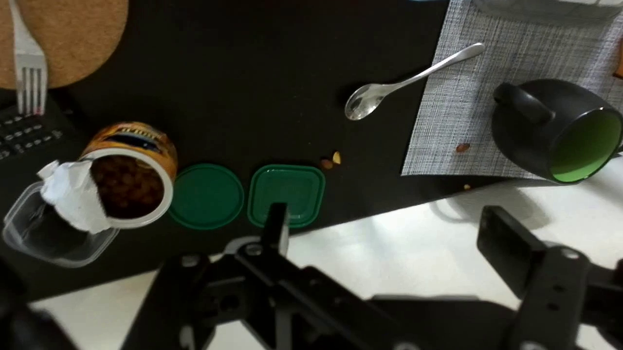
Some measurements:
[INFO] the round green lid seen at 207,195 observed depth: 414 mm
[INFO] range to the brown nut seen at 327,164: 427 mm
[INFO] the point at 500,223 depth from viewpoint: 142 mm
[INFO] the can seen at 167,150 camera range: 348 mm
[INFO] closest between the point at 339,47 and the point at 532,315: the point at 532,315
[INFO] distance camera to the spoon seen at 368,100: 381 mm
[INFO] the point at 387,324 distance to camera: 74 mm
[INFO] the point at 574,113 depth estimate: 350 mm
